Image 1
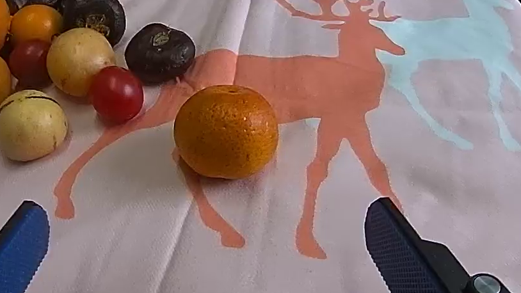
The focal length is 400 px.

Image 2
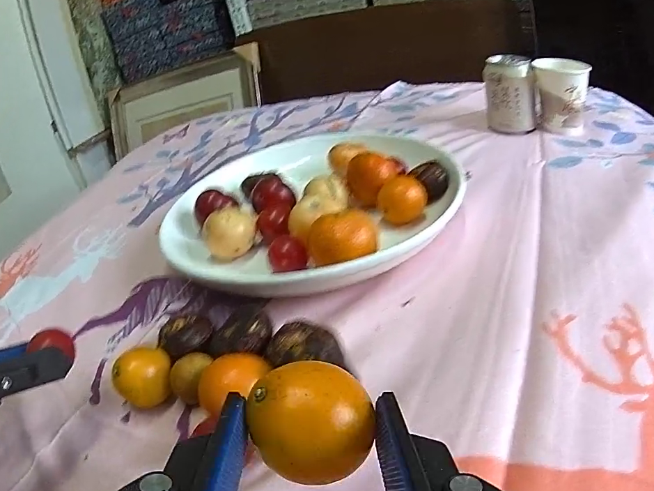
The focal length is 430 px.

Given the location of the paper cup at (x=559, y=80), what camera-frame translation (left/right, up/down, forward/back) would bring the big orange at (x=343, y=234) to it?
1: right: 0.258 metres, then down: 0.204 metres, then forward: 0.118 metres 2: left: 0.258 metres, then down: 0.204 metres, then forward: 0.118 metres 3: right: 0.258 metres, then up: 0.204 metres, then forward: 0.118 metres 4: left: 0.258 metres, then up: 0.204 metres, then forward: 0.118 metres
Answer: 3
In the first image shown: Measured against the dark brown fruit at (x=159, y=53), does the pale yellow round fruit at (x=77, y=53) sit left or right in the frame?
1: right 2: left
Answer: 2
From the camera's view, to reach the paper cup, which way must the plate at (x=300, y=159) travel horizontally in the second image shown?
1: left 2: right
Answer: 2
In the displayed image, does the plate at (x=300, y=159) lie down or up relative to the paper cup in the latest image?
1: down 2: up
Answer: 1
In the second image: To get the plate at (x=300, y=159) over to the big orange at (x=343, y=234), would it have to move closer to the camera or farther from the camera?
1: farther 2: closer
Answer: 2
